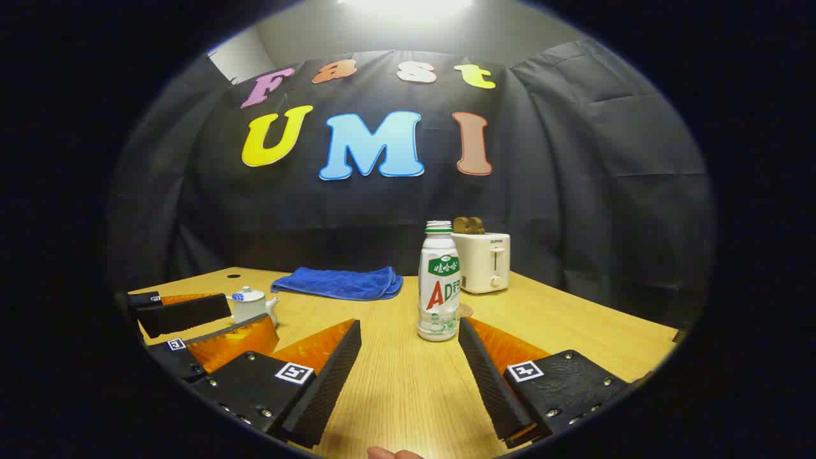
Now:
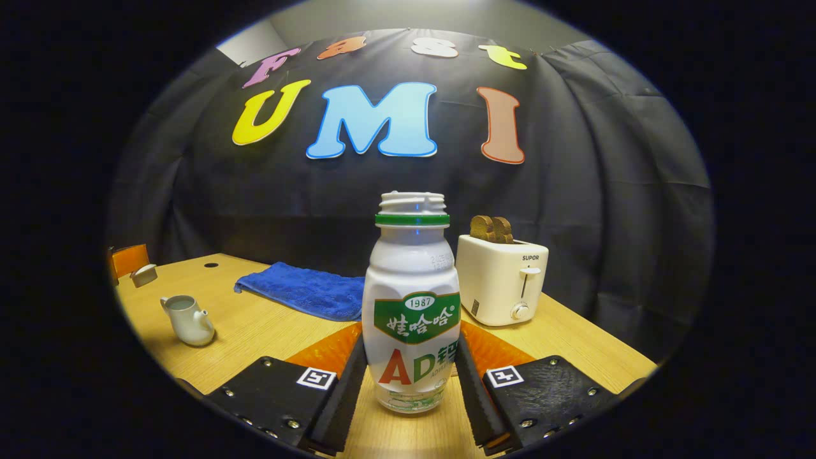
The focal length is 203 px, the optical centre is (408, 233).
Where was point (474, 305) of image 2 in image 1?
[463, 279]
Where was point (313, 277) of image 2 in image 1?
[337, 274]
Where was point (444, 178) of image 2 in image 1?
[429, 191]
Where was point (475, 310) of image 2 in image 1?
[464, 282]
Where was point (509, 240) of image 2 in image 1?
[481, 232]
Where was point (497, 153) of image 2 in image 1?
[470, 168]
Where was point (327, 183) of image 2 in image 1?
[340, 199]
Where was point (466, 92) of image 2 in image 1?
[444, 118]
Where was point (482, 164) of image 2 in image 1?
[458, 178]
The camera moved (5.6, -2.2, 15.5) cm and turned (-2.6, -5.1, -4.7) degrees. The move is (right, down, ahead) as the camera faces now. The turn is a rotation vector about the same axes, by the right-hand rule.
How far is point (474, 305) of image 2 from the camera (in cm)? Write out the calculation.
Match in image 1: (463, 279)
Lens distortion: too large to triangulate
Estimated depth ≈ 33.1 cm
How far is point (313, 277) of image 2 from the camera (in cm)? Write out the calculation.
Match in image 1: (337, 274)
Lens distortion: too large to triangulate
Estimated depth ≈ 43.6 cm
